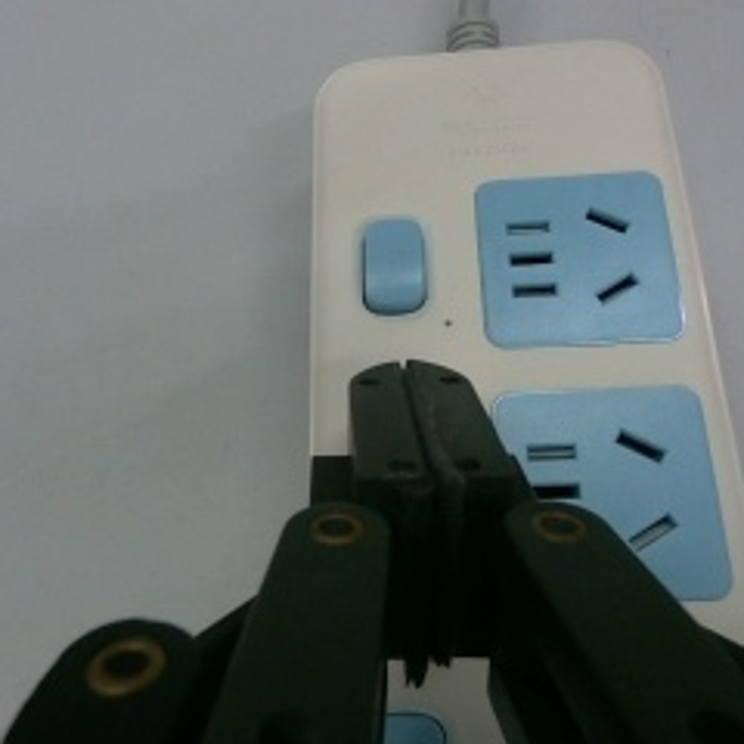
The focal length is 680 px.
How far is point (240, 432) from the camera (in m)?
0.148
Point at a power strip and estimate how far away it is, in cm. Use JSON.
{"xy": [559, 125], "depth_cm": 13.1}
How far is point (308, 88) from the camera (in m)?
0.177
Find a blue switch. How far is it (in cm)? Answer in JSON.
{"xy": [395, 265], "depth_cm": 12.3}
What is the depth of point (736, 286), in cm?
14.7
